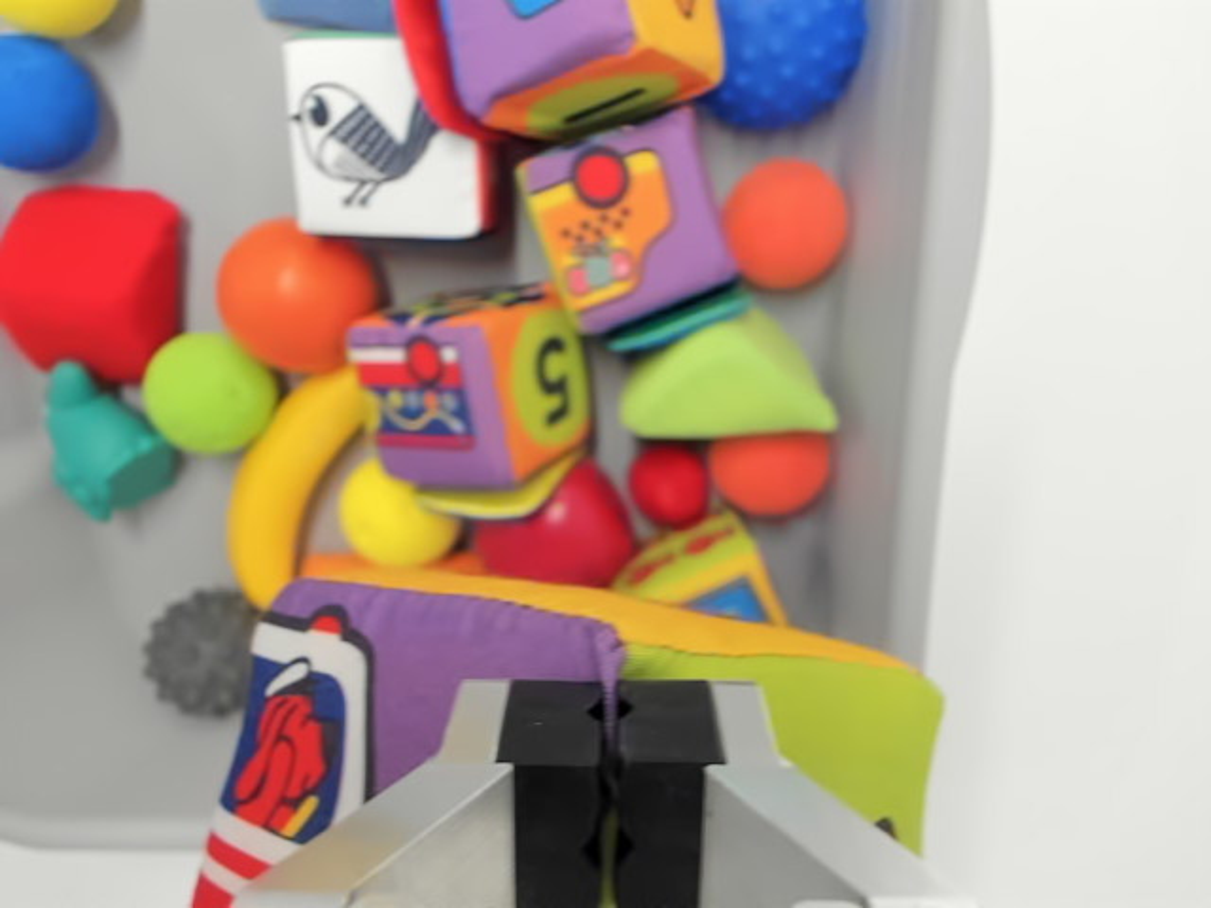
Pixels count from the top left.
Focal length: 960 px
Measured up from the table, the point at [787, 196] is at 5.1 centimetres.
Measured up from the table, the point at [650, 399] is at 6.7 centimetres.
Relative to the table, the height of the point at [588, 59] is 12.7 centimetres.
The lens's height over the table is 50.4 centimetres.
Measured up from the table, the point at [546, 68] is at 12.1 centimetres.
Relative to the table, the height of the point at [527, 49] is 11.7 centimetres.
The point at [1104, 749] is 0.0 centimetres above the table.
